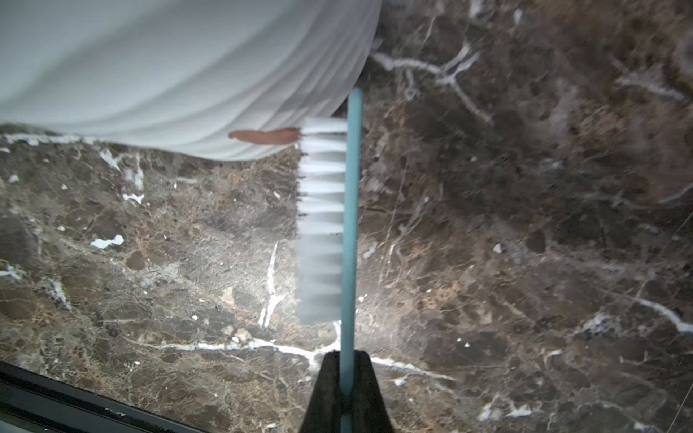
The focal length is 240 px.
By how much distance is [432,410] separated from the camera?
21.0 cm

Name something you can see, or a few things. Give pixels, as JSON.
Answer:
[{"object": "brush", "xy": [322, 225]}]

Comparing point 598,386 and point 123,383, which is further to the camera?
point 123,383

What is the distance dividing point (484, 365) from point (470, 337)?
0.084 feet

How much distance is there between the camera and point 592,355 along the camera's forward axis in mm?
198

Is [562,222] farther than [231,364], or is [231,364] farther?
[231,364]

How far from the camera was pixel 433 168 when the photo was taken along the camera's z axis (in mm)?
189

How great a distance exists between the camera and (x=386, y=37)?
0.180 metres

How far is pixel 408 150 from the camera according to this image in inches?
7.40

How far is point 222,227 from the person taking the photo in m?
0.201

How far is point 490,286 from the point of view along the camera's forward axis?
0.196m

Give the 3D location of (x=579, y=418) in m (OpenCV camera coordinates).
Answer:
(0.200, 0.155, 0.204)

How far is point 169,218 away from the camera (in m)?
0.202

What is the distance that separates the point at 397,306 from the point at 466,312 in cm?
5.6

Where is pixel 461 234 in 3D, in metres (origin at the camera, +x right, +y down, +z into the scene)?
(0.094, 0.009, 0.193)

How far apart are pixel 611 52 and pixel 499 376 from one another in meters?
0.245

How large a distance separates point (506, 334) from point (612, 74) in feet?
0.646
